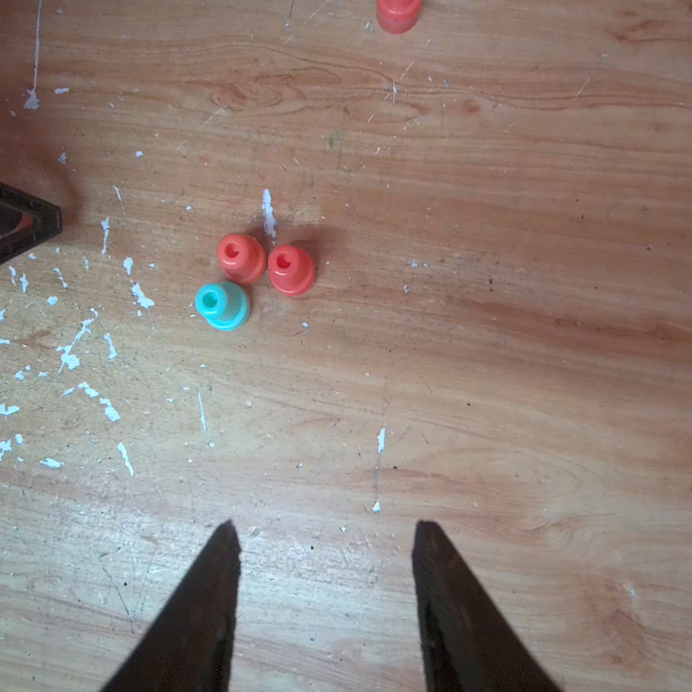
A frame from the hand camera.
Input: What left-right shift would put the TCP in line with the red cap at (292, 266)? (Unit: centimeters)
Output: 2.0 centimeters left to line up with the red cap at (292, 266).
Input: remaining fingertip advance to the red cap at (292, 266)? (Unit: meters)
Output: Something like 0.139 meters.
